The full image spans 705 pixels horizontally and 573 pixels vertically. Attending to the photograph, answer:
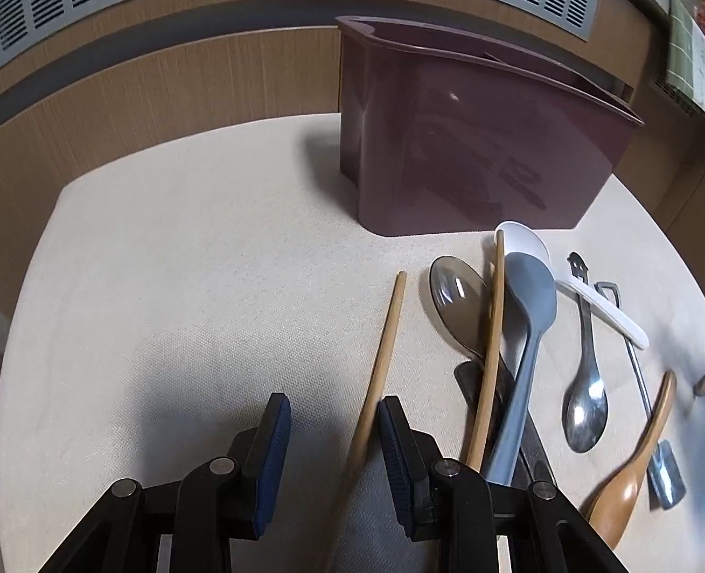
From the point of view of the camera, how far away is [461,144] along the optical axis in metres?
0.136

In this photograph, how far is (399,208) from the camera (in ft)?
0.543

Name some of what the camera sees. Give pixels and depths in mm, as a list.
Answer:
- grey-blue spoon (532, 342): 130 mm
- purple holder (466, 137): 133 mm
- tabletop (180, 297): 147 mm
- metal spoon (458, 304): 146 mm

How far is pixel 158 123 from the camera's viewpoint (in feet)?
0.727

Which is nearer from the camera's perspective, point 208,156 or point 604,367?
point 604,367

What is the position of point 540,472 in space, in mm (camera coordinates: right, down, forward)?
(82, 76, 108)

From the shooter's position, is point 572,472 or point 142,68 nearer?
point 572,472

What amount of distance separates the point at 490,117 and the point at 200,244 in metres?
0.160

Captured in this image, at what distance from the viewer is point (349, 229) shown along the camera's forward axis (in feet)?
0.597

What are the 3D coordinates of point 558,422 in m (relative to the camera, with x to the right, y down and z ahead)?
(0.097, 0.060, 0.123)

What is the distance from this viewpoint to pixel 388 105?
0.122 meters

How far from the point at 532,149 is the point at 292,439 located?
176mm

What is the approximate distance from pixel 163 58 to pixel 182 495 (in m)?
0.281

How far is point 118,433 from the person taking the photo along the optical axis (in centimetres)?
10.4

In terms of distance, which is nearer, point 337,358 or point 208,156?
point 337,358

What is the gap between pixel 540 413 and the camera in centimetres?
12.5

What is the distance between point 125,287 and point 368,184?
5.46 inches

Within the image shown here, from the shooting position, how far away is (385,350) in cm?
13.9
